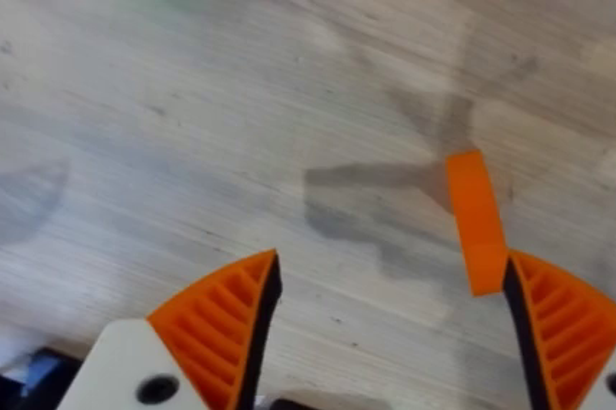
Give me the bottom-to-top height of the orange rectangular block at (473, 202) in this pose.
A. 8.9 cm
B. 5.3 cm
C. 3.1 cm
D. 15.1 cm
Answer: A
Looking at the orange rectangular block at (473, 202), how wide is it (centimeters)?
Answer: 1.9 cm
